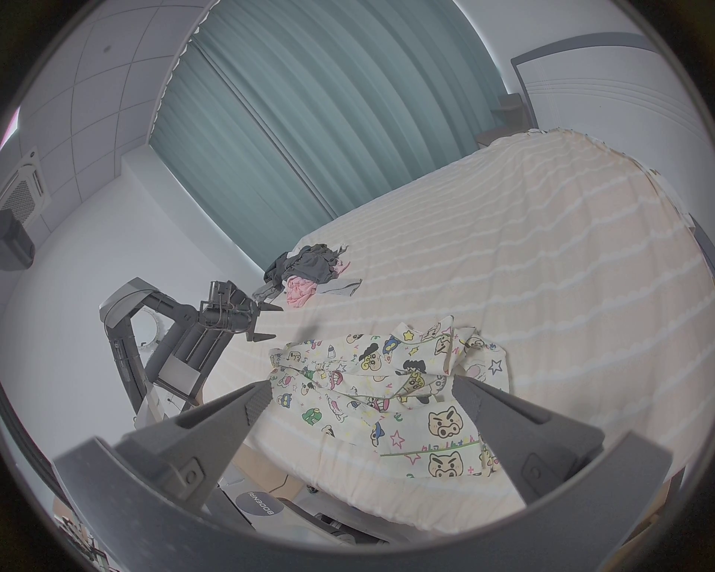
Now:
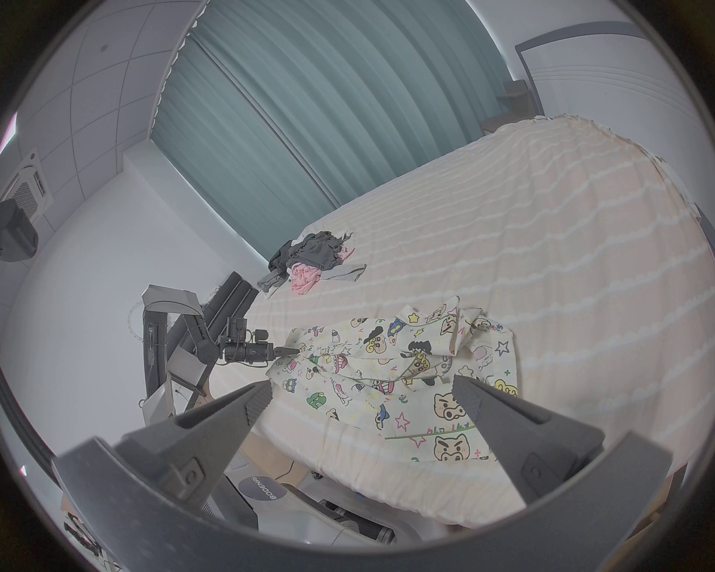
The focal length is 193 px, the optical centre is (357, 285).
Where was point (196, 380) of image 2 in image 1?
[189, 389]
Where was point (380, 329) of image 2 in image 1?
[375, 346]
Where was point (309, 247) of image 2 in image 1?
[304, 260]
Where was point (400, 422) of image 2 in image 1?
[395, 439]
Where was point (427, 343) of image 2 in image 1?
[421, 362]
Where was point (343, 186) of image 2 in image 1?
[339, 197]
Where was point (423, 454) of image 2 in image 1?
[418, 470]
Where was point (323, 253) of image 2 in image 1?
[318, 267]
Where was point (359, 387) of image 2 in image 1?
[354, 404]
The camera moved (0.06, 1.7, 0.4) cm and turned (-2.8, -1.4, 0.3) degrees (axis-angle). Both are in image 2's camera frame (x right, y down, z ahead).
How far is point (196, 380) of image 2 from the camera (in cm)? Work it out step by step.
In image 1: (189, 389)
Lens distortion: too large to triangulate
Estimated depth ~ 186.4 cm
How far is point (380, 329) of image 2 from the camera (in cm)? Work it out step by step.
In image 1: (375, 346)
Lens distortion: small
Corrected for the turn = (375, 346) rotated by (2.8, 1.4, -0.3) degrees = (380, 336)
Disparity in y = 336 - 329 = 7 px, too small to triangulate
Estimated depth ~ 41.5 cm
